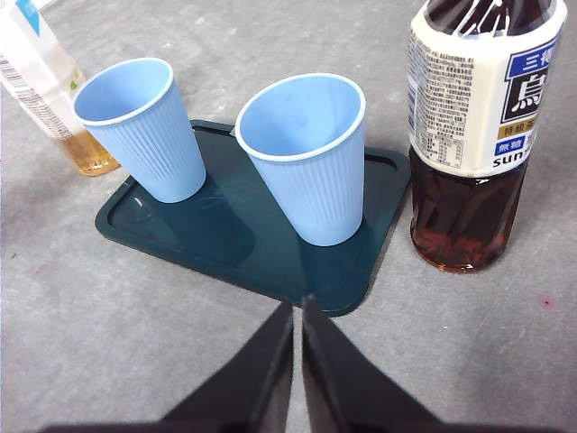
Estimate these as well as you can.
What's the as-the-crow-flies distance from the tea bottle at (469, 126) to the spot at pixel (407, 367)?
=> My estimate is 0.151 meters.
between the spot at pixel (544, 128) and the tea bottle at (469, 126) which is further from camera
=> The farther one is the spot at pixel (544, 128).
Where along the depth axis is the spot at pixel (242, 104), counting from the camera?
=> Roughly 0.461 meters from the viewpoint.
Judging from the image, how far is the spot at pixel (32, 95) from the spot at pixel (544, 128)?
=> 0.434 meters or so.
Work out how far the spot at pixel (231, 30) is from the camera's viewpoint.
=> Maybe 0.574 meters.
